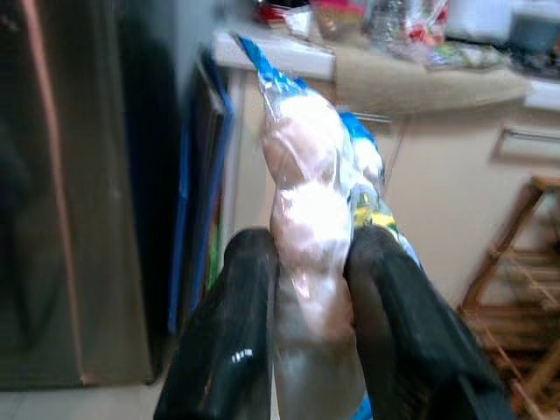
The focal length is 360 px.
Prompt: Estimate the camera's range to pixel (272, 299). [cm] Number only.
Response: 7.6

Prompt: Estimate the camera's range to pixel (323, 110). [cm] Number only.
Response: 9.7

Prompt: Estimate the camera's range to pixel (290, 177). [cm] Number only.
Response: 9.1

